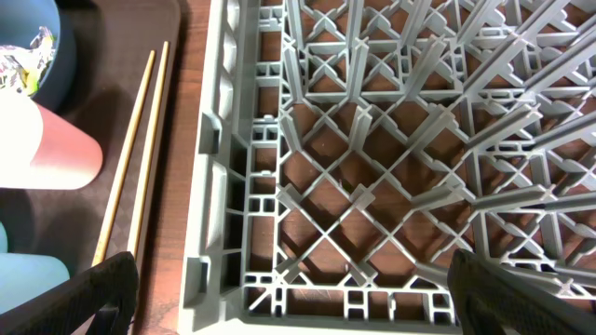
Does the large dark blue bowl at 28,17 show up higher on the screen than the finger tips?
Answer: Yes.
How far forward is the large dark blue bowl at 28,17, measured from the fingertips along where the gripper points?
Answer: Around 30.2 cm.
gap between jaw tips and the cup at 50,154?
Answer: Around 24.7 cm.
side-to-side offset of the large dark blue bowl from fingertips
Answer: 30.2 cm to the left.
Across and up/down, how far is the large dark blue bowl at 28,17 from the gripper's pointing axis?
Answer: 30.2 cm to the left, 8.4 cm up.
